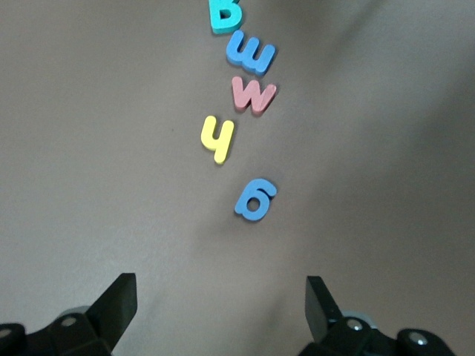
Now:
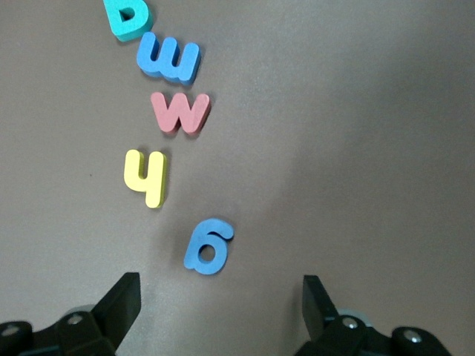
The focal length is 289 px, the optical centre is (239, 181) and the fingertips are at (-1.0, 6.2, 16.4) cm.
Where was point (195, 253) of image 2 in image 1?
[244, 202]
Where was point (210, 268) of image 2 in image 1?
[254, 215]
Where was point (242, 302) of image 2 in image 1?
[272, 247]
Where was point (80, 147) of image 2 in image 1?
[168, 107]
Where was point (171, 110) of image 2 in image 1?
[246, 92]
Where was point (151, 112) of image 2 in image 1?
[229, 90]
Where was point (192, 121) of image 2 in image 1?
[260, 103]
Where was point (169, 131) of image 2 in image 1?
[241, 107]
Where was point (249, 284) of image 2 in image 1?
[280, 234]
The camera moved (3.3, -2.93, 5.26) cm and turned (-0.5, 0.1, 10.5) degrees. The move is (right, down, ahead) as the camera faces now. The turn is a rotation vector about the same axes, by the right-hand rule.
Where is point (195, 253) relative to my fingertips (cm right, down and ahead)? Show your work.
In image 1: (244, 202)
Lens distortion: small
With the camera's turn undone = (244, 202) rotated by (0.5, -0.1, -10.5) degrees = (247, 198)
Shift in y = 198 - 253 = -55 px
Pixels from centre = 198 - 181 = 17 px
Depth = (focal length · move down - pixels from centre · move ahead) / shift = (289 · (-2.93) - 17 · 5.26) / (-55) = (-846.77 - 89.42) / (-55) = -936.19 / (-55) = 17.0 cm
Right of the camera = (x - centre x) · depth / focal length = (195 - 239) · 17.0 / 289 = -2.6 cm
Down from the camera = (y - centre y) · depth / focal length = (253 - 181) · 17.0 / 289 = 4.2 cm
From the fingertips = (right, down, depth) - fingertips = (-2.6, 4.2, 17.0) - (-1.0, 6.2, 16.4) = (-1.6, -2.0, 0.6) cm
Between the fingers? no
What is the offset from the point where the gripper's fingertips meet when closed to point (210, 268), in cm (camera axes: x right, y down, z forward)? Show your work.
In image 1: (254, 215)
Lens distortion: small
With the camera's turn undone = (254, 215) rotated by (0.5, -0.1, -10.5) degrees = (259, 209)
Shift in y = 209 - 268 = -59 px
Pixels from centre = 209 - 181 = 28 px
Depth = (focal length · move down - pixels from centre · move ahead) / shift = (289 · (-2.93) - 28 · 5.26) / (-59) = (-846.77 - 147.28) / (-59) = -994.05 / (-59) = 16.8 cm
Right of the camera = (x - centre x) · depth / focal length = (210 - 239) · 16.8 / 289 = -1.7 cm
Down from the camera = (y - centre y) · depth / focal length = (268 - 181) · 16.8 / 289 = 5.1 cm
From the fingertips = (right, down, depth) - fingertips = (-1.7, 5.1, 16.8) - (-1.0, 6.2, 16.4) = (-0.7, -1.1, 0.4) cm
Between the fingers? maybe
